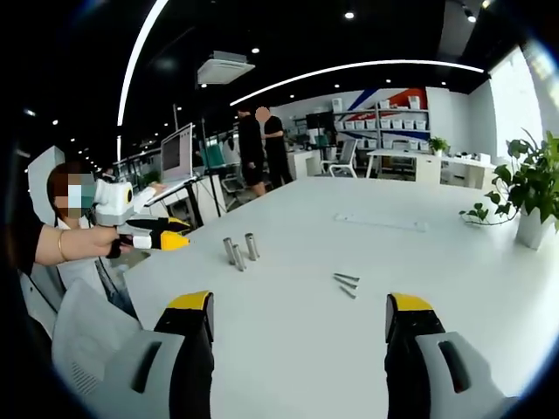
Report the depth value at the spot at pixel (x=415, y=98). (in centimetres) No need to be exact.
approximately 343 centimetres
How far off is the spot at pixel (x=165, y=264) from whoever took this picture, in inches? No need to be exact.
approximately 17 inches
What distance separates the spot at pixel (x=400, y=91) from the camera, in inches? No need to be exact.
approximately 150 inches
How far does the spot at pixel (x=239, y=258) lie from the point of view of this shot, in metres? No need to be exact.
approximately 0.39 metres
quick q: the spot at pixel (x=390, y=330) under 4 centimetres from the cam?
nope
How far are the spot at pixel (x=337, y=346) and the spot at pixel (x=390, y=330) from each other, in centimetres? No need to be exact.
approximately 14 centimetres
